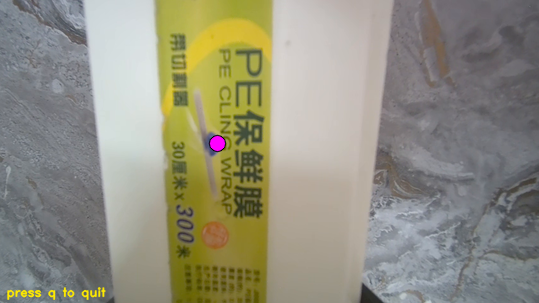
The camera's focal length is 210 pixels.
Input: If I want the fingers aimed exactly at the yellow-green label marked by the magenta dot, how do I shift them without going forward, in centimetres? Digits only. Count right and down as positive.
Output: (-0.8, -6.7)
